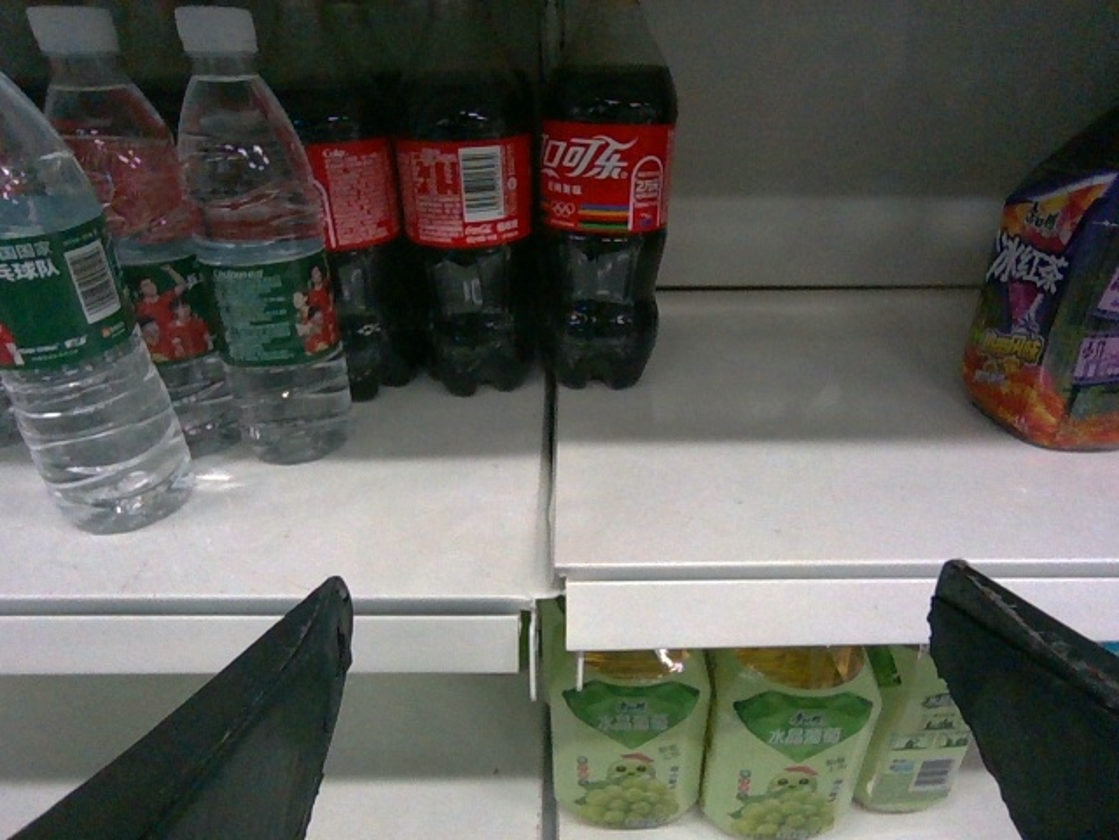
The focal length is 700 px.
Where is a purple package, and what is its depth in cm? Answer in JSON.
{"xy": [1049, 298], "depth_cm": 36.1}
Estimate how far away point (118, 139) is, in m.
0.323
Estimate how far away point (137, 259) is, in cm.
34.0
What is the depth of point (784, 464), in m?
0.381
